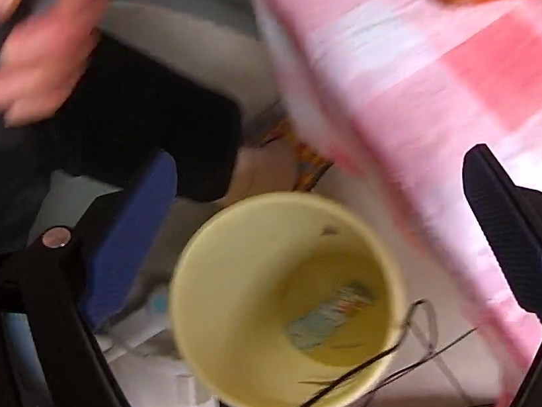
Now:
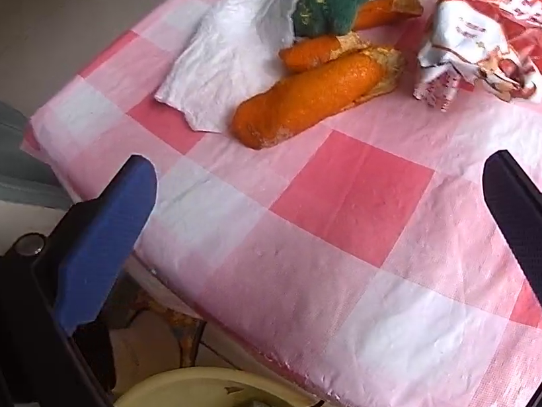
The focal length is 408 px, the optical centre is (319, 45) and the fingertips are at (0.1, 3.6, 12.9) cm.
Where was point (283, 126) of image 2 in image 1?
out of view
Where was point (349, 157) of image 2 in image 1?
[516, 37]
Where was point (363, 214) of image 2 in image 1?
[513, 87]
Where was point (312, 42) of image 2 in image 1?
out of view
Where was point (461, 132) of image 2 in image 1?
out of view
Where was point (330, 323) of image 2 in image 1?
[455, 163]
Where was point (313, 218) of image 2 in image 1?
[473, 75]
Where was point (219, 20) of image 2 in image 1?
out of view
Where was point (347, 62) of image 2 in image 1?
out of view
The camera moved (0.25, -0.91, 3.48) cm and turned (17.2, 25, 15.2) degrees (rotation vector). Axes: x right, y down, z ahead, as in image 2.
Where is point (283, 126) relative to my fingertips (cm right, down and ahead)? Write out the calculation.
Same point in image 1: out of view, so can't triangulate
Estimated depth ~ 19.4 cm
Right of the camera = (x - centre x) * depth / focal length = (283 - 319) * 19.4 / 408 = -1.7 cm
Down from the camera = (y - centre y) * depth / focal length = (126 - 45) * 19.4 / 408 = 3.9 cm
From the fingertips = (right, down, depth) - fingertips = (-1.7, 3.9, 19.4) - (0.1, 3.6, 12.9) = (-1.8, 0.3, 6.5) cm
Is that point where the fingertips would close? no
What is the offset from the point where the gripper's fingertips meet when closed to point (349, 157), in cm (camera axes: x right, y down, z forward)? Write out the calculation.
Same point in image 1: (516, 37)
Lens distortion: too large to triangulate
Estimated depth ~ 18.9 cm
Right of the camera ~ 1.4 cm
Down from the camera ~ 5.4 cm
From the fingertips = (right, down, depth) - fingertips = (1.4, 5.4, 18.9) - (0.1, 3.6, 12.9) = (1.3, 1.8, 6.0) cm
Is that point where the fingertips would close? no
